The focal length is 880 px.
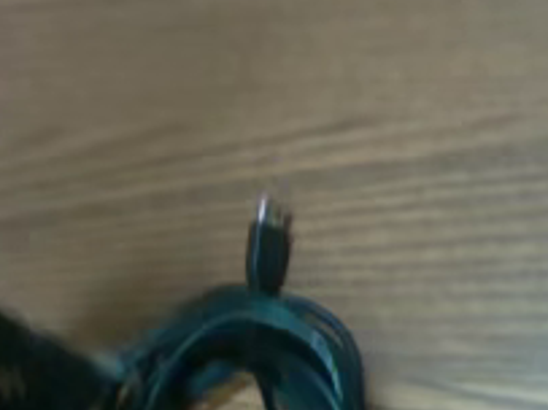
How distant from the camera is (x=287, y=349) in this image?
0.342m

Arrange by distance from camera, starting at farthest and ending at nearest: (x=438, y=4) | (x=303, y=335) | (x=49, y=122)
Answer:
1. (x=49, y=122)
2. (x=438, y=4)
3. (x=303, y=335)

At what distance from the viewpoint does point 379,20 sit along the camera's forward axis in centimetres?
42.9

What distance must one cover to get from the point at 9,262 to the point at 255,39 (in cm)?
17.0

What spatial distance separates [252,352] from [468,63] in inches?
6.31

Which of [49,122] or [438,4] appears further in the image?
[49,122]

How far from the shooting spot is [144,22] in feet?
1.663

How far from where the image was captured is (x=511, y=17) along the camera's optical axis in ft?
1.289

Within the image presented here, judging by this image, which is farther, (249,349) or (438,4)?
(438,4)

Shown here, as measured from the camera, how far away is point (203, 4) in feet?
1.614

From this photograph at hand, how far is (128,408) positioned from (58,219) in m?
0.132

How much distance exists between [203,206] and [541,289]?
0.553 feet

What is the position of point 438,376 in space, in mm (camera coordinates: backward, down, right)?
(-326, 65, 63)

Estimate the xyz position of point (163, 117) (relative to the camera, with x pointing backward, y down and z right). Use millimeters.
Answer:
(-464, -44, -55)

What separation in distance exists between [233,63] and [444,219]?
15.5 cm

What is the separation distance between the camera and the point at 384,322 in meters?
0.348

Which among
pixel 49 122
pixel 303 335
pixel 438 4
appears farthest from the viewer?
pixel 49 122

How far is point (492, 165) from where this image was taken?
36.1 cm

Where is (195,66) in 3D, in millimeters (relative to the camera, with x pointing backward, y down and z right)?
(-471, -71, -39)

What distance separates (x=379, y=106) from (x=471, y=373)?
138mm

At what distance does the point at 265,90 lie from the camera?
17.31 inches

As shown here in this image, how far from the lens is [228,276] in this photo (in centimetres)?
39.5
